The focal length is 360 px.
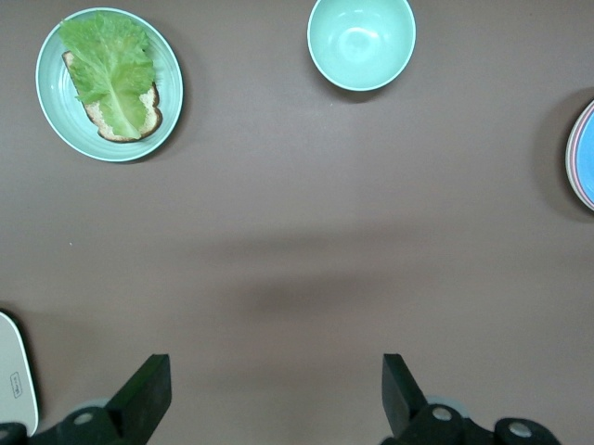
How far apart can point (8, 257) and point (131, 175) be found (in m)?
0.24

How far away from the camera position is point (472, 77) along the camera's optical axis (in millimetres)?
497

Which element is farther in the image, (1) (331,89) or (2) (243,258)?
(2) (243,258)

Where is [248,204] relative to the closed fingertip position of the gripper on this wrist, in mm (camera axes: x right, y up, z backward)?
(-66, 95, -366)

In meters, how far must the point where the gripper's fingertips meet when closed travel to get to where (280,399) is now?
0.47

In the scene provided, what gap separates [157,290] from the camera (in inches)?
21.85

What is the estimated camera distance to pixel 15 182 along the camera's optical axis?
20.85 inches

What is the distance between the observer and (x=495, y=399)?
578 millimetres

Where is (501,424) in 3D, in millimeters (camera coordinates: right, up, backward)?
(55, -54, -98)

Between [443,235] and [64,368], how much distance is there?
25.09 inches

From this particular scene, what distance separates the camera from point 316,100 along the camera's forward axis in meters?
0.51

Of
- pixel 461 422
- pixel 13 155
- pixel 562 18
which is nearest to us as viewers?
pixel 461 422

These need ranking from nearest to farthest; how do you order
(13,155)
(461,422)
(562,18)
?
(461,422)
(562,18)
(13,155)

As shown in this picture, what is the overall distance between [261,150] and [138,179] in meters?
0.19

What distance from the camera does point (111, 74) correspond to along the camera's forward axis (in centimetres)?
47.2

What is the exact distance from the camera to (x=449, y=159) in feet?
1.69

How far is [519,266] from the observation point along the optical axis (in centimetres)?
54.2

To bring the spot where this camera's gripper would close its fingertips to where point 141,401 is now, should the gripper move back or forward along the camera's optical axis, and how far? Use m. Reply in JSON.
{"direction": "back", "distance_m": 0.041}

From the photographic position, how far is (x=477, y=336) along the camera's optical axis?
561 millimetres

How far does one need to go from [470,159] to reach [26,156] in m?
0.65

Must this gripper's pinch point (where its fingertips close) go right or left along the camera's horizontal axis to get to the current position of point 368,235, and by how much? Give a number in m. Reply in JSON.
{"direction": "right", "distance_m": 0.113}

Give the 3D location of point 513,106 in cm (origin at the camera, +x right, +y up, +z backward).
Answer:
(30.2, 17.0, -50.3)

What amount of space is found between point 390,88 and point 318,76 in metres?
0.10

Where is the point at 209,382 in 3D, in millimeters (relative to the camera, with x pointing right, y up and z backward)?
(-147, -253, -581)

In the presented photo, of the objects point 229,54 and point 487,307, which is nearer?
point 229,54

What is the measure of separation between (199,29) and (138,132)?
0.540 ft
